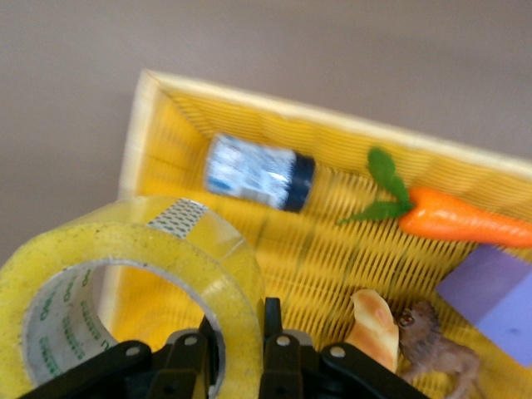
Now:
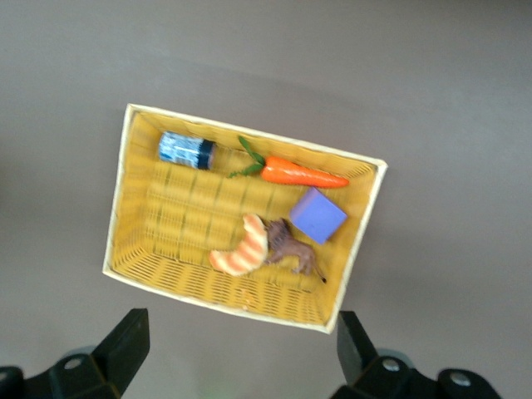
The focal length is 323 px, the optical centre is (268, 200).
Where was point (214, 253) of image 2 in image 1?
hidden
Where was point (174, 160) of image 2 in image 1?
[236, 192]
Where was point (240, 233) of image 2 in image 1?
[341, 322]
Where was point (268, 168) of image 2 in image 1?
[421, 211]
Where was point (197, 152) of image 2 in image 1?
[286, 179]
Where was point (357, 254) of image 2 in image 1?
out of view
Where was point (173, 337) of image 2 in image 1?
out of view
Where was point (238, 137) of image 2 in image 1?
[370, 150]
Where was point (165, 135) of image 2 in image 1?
[221, 142]
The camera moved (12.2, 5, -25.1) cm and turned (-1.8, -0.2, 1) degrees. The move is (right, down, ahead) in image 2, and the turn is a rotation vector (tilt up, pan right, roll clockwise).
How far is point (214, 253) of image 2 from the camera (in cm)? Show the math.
In image 1: hidden, so can't triangulate
Estimated depth ~ 56.0 cm
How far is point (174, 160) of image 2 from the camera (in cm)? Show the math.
In image 1: (236, 192)
Lens distortion: small
Corrected for the turn = (236, 192) rotated by (1.8, 0.2, -1) degrees = (237, 182)
Parallax in x = 237 - 174 = 63 px
Pixels from centre = 237 - 268 = -31 px
Depth = (focal length * move right - pixels from centre * move ahead) / parallax = (323 * 12.2 - (-31) * (-25.1)) / 63 = (3940.6 - 778.1) / 63 = 3162.5 / 63 = 50.2 cm
